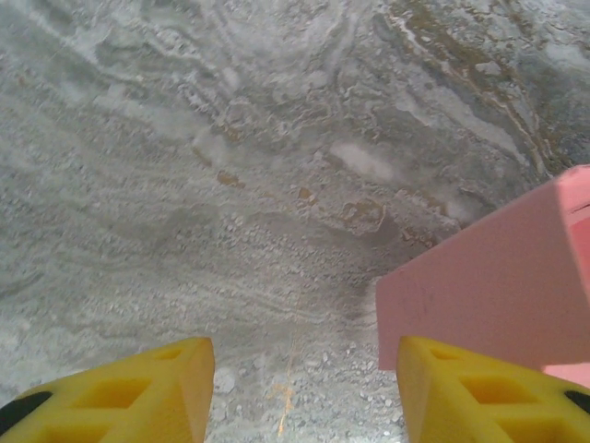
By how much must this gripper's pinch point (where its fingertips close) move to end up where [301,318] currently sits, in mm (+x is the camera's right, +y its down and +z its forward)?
(0, 7, 65)

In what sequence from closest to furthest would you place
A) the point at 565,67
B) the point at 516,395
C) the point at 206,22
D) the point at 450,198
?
the point at 516,395 → the point at 206,22 → the point at 450,198 → the point at 565,67

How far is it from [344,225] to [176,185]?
7.5cm

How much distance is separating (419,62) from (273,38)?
0.078 meters

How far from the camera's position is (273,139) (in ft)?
0.528

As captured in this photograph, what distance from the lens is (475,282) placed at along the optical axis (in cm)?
10.6

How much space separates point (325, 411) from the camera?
15.7 centimetres

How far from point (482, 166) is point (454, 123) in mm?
28

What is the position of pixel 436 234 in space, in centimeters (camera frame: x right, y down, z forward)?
(6.8, 0.6, 18.0)

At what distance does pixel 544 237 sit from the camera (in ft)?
0.273

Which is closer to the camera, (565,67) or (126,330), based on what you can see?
(126,330)

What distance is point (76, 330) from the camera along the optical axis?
13.3 cm

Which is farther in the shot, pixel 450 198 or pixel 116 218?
pixel 450 198

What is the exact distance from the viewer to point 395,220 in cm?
17.5

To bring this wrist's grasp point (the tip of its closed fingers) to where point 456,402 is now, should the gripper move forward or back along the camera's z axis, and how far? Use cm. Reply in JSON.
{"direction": "back", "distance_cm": 3.3}

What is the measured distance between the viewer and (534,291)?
8.6cm

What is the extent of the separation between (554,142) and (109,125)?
0.233 m

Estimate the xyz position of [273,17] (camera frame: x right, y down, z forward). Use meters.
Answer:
(-0.012, -0.095, 0.166)

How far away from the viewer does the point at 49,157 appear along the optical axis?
0.446ft

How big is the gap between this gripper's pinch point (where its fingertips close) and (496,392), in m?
0.044

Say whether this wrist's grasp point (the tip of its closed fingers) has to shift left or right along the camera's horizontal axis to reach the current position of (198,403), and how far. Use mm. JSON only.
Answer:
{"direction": "left", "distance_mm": 24}

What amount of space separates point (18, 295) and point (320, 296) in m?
0.115

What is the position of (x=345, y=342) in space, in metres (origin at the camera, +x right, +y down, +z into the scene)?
(0.020, 0.054, 0.162)

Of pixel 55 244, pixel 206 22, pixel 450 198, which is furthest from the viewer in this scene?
pixel 450 198

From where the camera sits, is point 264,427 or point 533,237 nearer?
point 533,237

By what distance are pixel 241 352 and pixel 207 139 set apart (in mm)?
90

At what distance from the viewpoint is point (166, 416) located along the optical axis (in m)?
0.064
